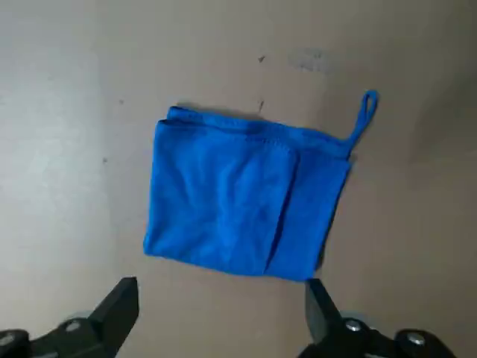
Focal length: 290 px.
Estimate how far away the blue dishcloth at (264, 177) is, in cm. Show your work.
Real size ≈ 16.9 cm
Edges: (153, 166), (342, 186)
Apparent size = √((342 - 153)² + (186 - 166)²) = 190 px
Depth = focal length · real size / apparent size = 290 · 16.9 / 190 = 25.8 cm
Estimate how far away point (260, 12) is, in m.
0.219
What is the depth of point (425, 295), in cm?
30.7
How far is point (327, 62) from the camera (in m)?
0.230
